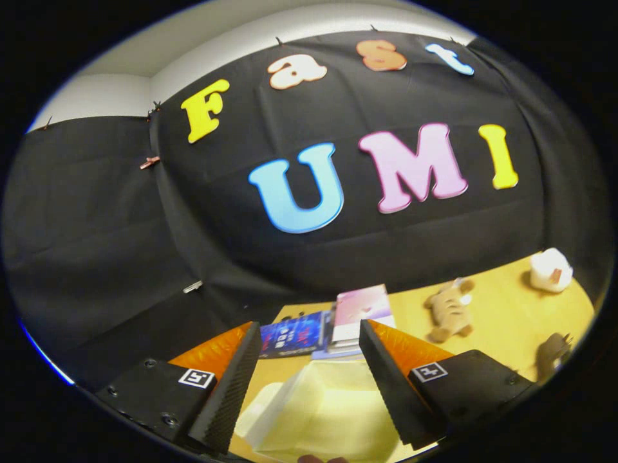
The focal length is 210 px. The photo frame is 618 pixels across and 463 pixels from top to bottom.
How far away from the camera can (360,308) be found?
0.542m

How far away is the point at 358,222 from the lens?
727 millimetres

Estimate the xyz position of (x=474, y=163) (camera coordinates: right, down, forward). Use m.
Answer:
(0.621, -0.304, 0.574)

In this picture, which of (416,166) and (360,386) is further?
(416,166)

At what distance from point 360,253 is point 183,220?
78.5 centimetres

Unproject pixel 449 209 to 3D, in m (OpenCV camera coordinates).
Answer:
(0.509, -0.095, 0.642)

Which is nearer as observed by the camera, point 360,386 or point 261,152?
point 360,386

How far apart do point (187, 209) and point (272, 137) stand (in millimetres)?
532

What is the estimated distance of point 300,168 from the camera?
0.720 metres

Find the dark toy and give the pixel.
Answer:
(553,352)

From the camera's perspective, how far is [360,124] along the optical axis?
0.636m

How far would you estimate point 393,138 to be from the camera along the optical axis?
62.5cm

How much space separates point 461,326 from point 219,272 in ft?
3.044

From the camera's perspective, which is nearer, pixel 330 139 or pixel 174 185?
pixel 330 139

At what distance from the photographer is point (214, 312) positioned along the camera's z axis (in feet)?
2.673

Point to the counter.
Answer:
(503, 316)

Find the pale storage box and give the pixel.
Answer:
(320, 411)

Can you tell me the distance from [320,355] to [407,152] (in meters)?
0.769

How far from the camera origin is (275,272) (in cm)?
85.1

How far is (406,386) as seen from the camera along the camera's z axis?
0.059 meters
